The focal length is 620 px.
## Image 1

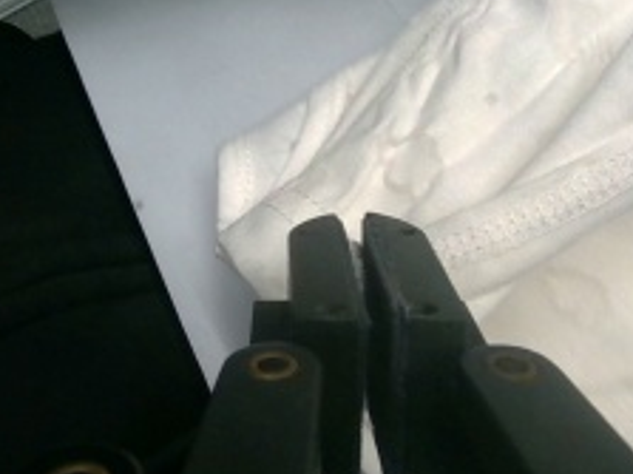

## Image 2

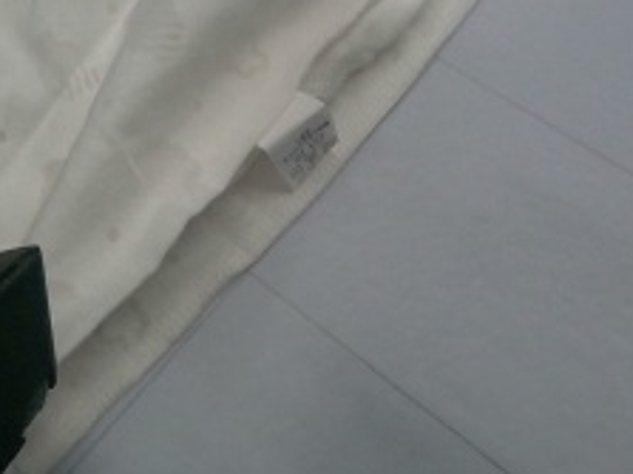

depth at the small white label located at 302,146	16.4 centimeters
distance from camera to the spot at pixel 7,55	14.9 centimeters
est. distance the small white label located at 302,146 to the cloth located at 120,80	4.9 centimeters
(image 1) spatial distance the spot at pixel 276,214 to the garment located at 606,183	6.7 centimeters
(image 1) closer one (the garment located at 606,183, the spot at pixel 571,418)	the spot at pixel 571,418
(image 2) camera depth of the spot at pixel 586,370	16.0 centimeters
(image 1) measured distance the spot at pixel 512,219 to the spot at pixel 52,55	21.7 centimeters
